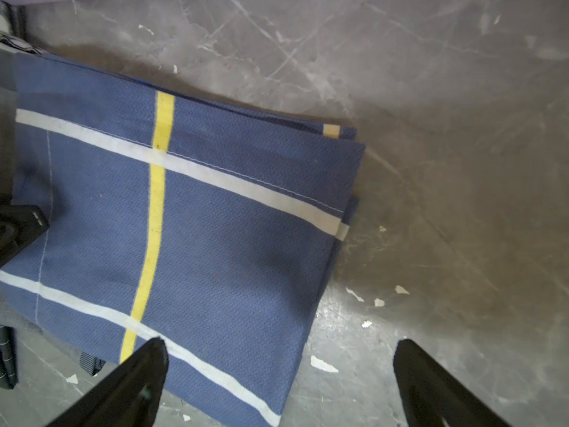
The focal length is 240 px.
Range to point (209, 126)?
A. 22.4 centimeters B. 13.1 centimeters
B.
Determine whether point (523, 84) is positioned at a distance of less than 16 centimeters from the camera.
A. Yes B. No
A.
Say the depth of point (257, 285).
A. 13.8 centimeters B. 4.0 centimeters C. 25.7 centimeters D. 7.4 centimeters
A.
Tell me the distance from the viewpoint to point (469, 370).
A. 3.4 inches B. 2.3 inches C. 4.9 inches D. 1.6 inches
C.
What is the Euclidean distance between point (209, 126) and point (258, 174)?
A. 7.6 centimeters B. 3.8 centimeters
B.
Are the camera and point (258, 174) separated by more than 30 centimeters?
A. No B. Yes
A.
